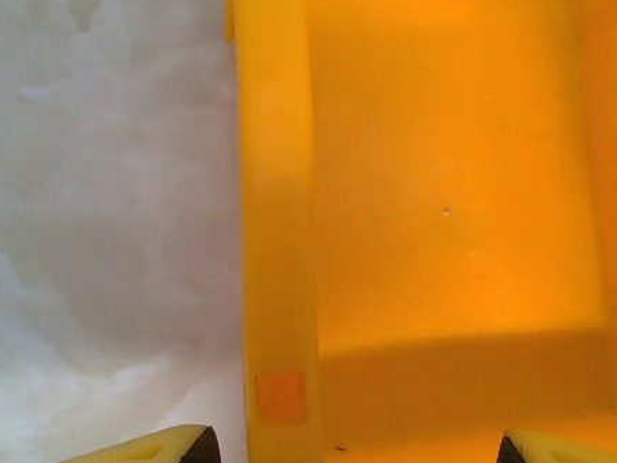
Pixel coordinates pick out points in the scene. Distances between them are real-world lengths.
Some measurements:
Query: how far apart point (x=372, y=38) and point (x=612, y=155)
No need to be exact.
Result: 3in
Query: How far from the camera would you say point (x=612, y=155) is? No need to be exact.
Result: 6in
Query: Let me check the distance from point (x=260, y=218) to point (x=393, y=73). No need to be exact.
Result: 4in
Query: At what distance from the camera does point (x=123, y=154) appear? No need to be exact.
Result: 6in
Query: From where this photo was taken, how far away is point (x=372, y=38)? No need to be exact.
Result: 6in
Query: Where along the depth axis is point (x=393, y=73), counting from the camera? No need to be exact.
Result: 6in
